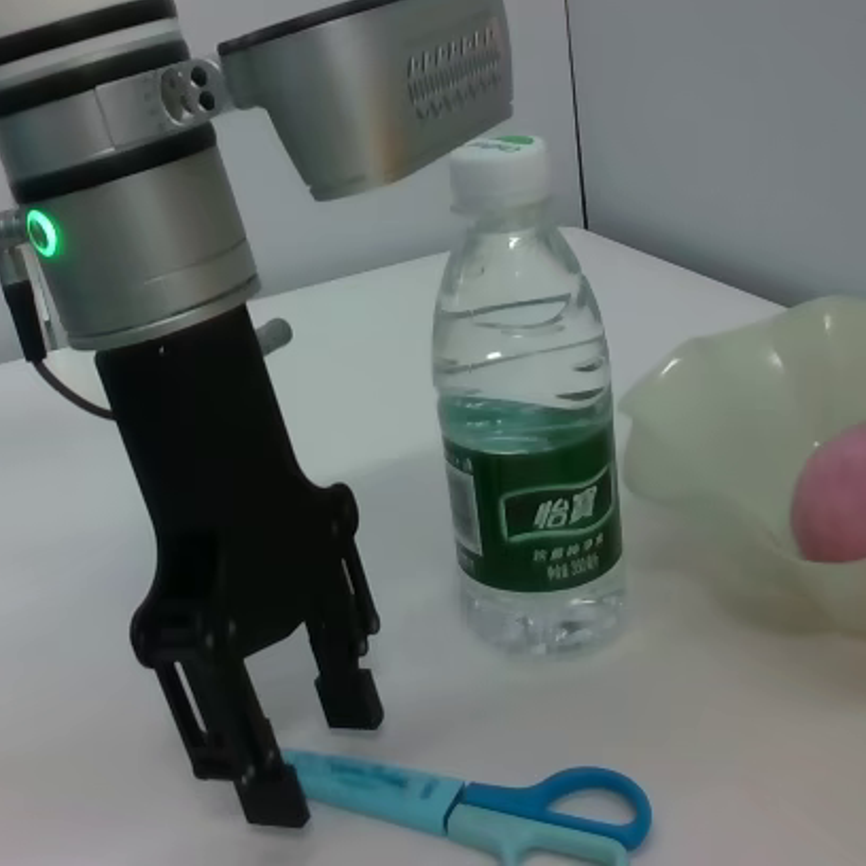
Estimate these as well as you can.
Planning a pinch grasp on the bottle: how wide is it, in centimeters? 5.7
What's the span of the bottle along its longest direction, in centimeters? 18.1
